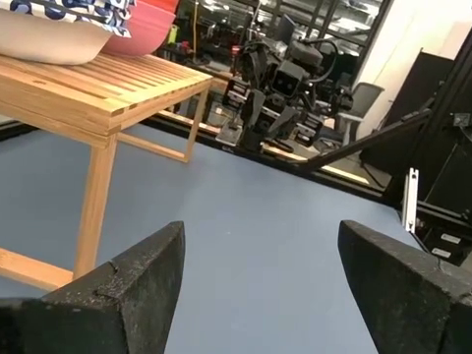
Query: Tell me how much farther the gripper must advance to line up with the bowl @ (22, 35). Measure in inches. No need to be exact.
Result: Estimated 6 in.
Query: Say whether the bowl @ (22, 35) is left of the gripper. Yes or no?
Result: Yes.
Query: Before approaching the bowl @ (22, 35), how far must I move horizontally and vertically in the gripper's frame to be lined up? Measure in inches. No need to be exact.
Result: You'd move 6 in left and 3 in up.
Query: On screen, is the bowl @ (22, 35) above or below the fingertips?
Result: In the photo, the bowl @ (22, 35) is above the fingertips.
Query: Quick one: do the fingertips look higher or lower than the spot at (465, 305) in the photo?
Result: The fingertips are higher in the photo.
